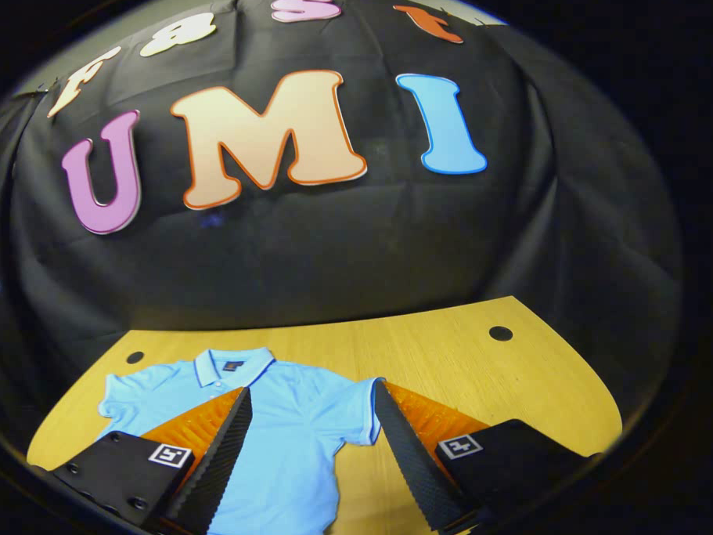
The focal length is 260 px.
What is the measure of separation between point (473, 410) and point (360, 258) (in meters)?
0.377

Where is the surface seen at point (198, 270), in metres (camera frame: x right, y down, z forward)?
(-0.336, 0.004, 0.460)

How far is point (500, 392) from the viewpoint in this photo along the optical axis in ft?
0.956

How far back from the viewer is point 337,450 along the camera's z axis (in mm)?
237

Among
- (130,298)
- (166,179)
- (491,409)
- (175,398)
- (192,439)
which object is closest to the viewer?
(192,439)

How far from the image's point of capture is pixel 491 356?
0.376m

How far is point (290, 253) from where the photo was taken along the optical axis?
0.481 meters

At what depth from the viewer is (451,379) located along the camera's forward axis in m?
0.343

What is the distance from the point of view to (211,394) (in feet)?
1.087

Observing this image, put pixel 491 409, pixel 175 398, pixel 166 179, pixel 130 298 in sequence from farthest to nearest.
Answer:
pixel 130 298
pixel 166 179
pixel 175 398
pixel 491 409

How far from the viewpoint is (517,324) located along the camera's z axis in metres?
0.443

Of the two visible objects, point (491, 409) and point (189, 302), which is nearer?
point (491, 409)

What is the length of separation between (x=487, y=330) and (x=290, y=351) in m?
0.401

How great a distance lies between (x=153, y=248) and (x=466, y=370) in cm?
67.9

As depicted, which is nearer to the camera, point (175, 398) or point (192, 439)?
point (192, 439)

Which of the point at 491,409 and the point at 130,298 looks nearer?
the point at 491,409

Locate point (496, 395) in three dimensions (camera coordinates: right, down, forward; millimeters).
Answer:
(224, 208, 289)

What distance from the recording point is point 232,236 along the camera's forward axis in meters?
0.449

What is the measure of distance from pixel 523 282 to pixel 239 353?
2.403 feet

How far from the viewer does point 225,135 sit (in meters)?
0.375

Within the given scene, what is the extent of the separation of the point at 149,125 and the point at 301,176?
381 mm

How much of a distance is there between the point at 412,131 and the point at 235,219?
0.416 m

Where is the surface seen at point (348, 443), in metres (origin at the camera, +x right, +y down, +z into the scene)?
(0.003, 0.254, 0.247)
